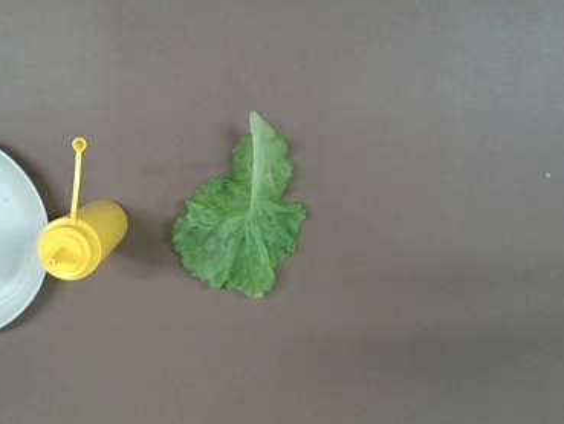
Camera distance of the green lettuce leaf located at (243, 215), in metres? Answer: 0.551 metres
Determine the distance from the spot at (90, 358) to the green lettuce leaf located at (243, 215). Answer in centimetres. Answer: 21.3 centimetres
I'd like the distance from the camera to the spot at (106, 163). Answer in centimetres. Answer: 55.2 centimetres
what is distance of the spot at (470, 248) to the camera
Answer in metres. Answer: 0.603 metres
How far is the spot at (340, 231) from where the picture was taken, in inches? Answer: 23.1 inches
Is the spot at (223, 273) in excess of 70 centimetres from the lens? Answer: nope
